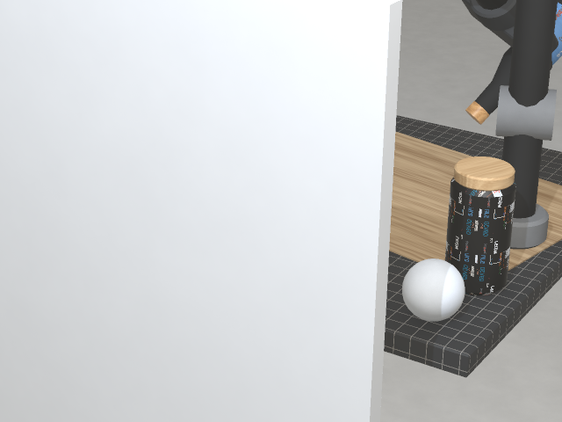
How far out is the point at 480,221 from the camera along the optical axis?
138.3 cm

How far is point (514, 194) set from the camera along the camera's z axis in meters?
1.391

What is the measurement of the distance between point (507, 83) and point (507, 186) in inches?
16.56

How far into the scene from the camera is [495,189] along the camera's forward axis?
1371 millimetres

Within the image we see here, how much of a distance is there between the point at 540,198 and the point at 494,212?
1.021 feet

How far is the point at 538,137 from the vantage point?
148.7 cm

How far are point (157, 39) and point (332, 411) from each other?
35.6 cm

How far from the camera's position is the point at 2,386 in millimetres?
1368

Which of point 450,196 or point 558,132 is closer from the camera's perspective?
point 450,196

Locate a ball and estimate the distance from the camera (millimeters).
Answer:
(433, 289), 1339 millimeters

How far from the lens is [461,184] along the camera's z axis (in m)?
1.383

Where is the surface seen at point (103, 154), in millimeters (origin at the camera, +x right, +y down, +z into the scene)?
(-161, -51, 1167)

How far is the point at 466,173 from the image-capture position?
1.378m

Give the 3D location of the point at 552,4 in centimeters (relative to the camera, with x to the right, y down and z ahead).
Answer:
(29.9, -22.6, 141.4)

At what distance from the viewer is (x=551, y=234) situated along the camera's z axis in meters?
1.573

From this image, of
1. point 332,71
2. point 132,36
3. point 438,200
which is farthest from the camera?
point 438,200

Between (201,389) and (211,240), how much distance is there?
16.0 centimetres

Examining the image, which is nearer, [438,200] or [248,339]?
[248,339]
